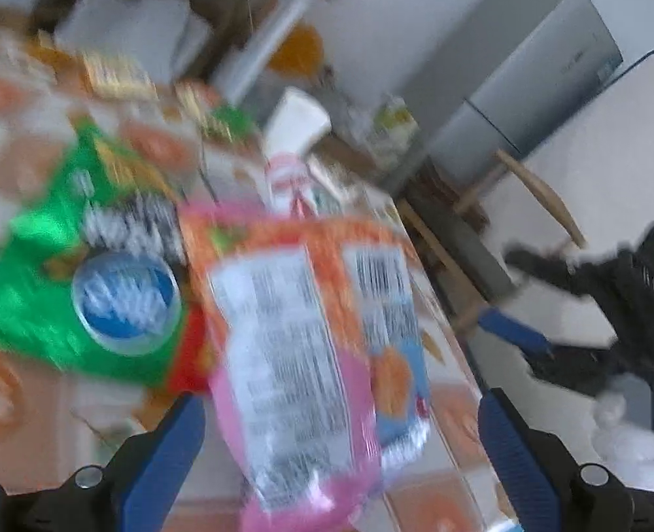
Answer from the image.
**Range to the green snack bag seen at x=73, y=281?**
About 0.19 m.

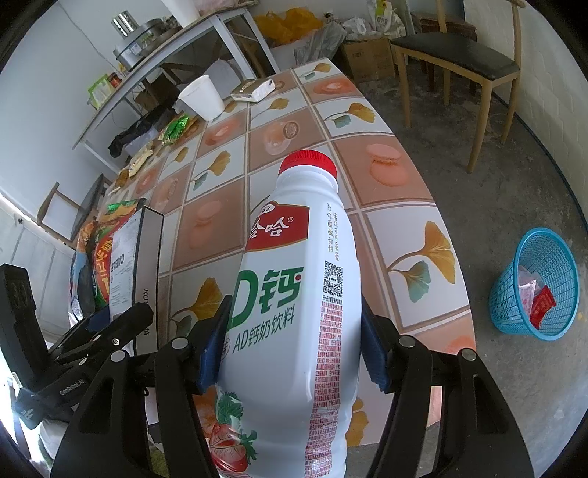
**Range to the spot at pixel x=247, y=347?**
About 0.08 m.

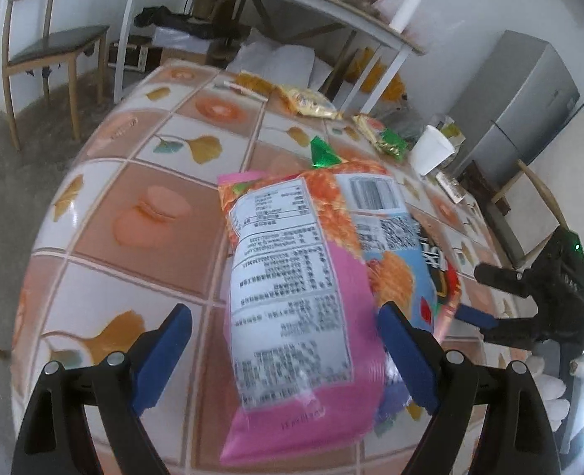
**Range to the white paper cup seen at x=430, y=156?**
About 0.42 m.

